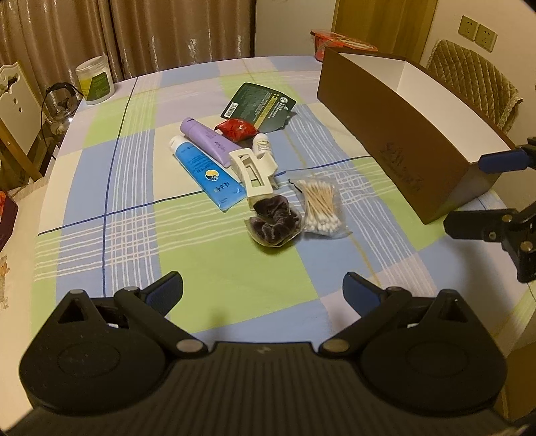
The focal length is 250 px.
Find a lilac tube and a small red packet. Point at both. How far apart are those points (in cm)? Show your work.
Lilac tube: at (216, 146), depth ≈ 35.3 cm
Small red packet: at (235, 129), depth ≈ 36.2 cm
Gap in the image plane ≈ 3.8 cm
Depth gap = 36.2 - 35.3 = 0.9 cm
Straight-line distance = √(gap in the image plane² + depth gap²) = √(3.8² + 0.9²) = 3.9 cm
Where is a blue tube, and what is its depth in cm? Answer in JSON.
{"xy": [220, 186], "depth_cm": 31.5}
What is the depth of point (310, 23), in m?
0.736
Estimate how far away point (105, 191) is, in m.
0.311
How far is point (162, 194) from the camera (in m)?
0.314
